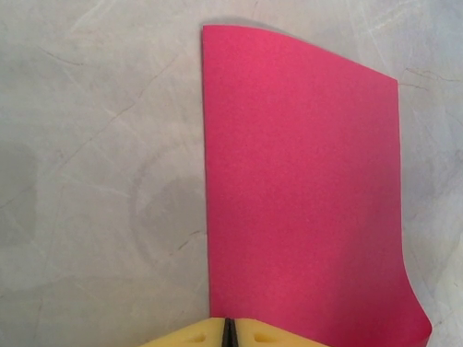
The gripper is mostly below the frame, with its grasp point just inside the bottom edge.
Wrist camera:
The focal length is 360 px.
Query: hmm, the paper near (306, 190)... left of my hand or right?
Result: Right
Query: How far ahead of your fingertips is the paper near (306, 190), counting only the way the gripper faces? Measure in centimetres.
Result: 3.6 centimetres
